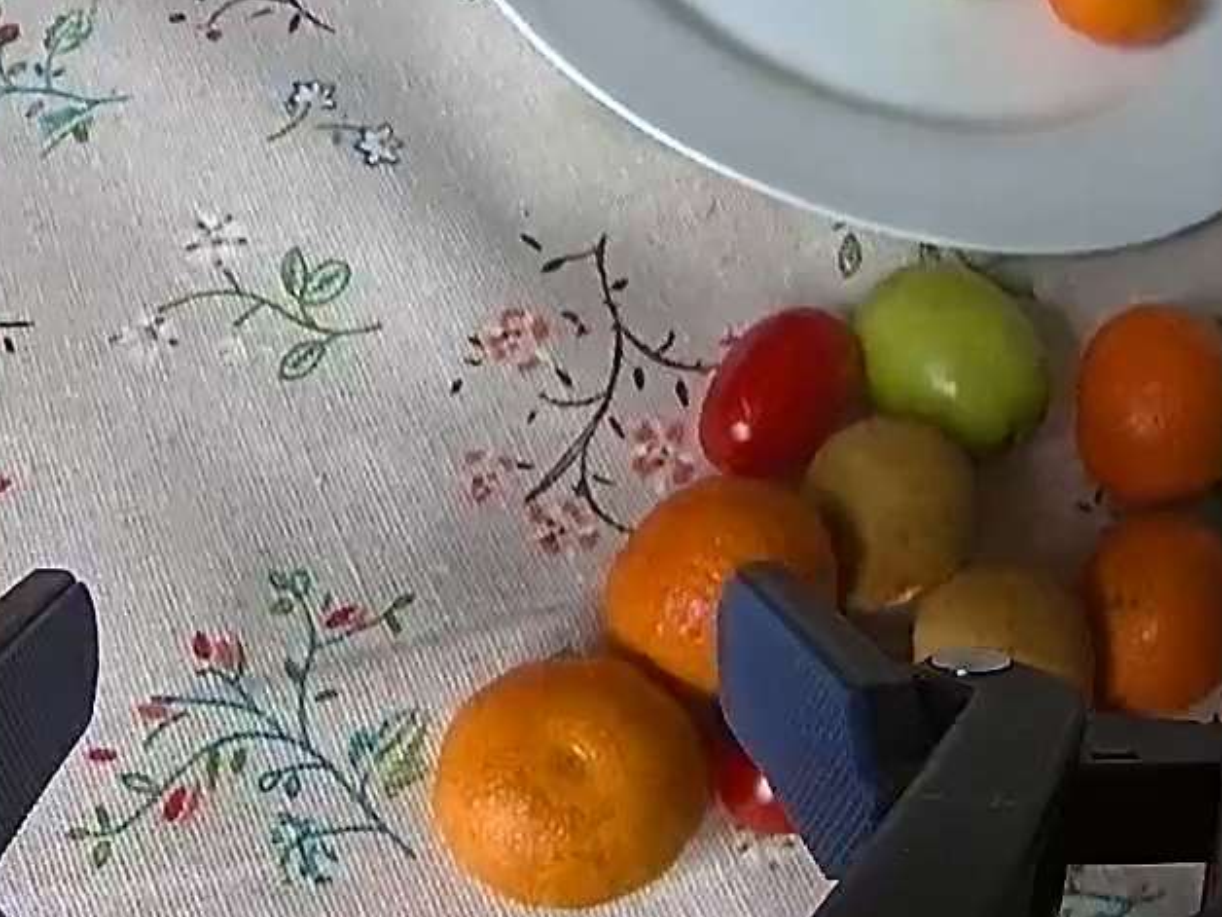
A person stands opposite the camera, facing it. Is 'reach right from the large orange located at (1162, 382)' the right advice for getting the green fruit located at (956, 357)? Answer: yes
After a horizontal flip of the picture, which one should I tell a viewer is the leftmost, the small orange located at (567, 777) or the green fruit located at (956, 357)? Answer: the green fruit
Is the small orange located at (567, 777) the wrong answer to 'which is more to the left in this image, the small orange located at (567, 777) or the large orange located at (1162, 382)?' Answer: no
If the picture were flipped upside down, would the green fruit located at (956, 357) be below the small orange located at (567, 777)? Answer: yes
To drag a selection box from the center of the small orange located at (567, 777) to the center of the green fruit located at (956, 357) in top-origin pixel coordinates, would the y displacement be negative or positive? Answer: negative
